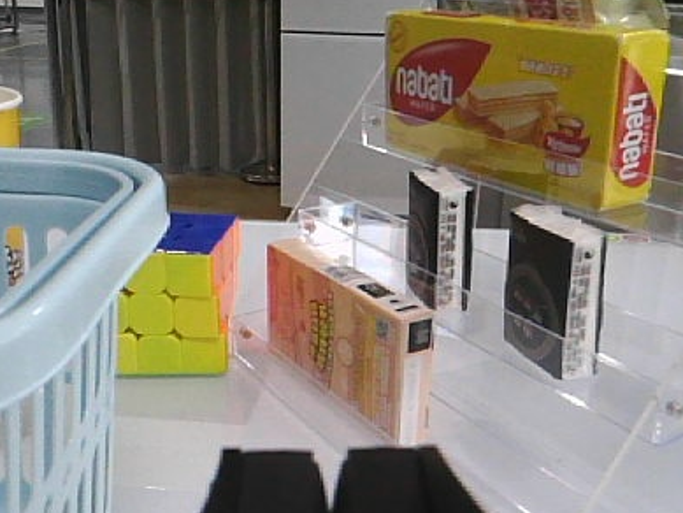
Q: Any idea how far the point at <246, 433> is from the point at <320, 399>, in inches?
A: Straight line: 2.2 in.
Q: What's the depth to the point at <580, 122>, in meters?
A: Somewhere near 0.459 m.
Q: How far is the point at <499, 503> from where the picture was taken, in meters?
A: Around 0.458 m.
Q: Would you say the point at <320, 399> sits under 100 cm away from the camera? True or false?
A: True.
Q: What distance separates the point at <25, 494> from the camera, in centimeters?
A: Roughly 28.0 cm from the viewpoint.
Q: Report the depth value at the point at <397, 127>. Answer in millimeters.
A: The point at <397, 127> sits about 590 mm away.
